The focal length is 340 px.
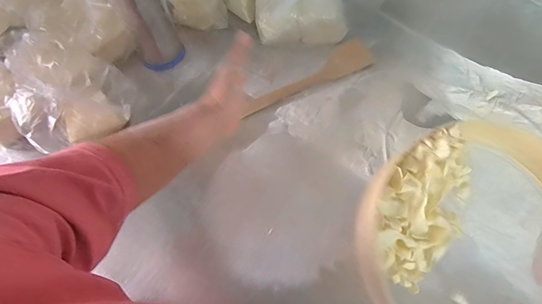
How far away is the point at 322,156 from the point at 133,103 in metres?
0.39

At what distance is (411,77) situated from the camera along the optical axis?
69.5 cm

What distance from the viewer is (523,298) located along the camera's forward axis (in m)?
0.53

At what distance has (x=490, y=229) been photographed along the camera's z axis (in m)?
0.57

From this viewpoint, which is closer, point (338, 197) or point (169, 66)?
point (338, 197)

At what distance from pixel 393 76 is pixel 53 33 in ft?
2.21

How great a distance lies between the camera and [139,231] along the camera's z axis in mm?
580

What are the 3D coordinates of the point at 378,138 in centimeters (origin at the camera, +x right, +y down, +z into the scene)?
(21.1, -2.5, 64.2)

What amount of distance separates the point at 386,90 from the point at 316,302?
1.413 feet

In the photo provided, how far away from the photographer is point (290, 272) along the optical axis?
1.758 ft

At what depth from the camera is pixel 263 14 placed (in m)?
0.69

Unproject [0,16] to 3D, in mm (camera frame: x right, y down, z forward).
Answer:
(-532, -268, 716)

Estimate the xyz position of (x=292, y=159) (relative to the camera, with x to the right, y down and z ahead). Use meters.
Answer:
(0.043, 0.014, 0.641)

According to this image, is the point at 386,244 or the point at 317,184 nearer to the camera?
the point at 386,244

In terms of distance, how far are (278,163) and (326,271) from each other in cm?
21.2

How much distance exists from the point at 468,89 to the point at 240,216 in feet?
1.76

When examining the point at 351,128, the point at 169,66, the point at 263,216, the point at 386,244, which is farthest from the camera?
the point at 169,66

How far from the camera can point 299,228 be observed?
22.68 inches

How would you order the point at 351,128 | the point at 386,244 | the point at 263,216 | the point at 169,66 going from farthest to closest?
the point at 169,66 → the point at 351,128 → the point at 263,216 → the point at 386,244

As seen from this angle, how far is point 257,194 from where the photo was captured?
0.61 m

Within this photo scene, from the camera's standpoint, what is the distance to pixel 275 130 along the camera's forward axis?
2.181 feet

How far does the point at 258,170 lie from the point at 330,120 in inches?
6.89

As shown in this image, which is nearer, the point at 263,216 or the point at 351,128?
the point at 263,216
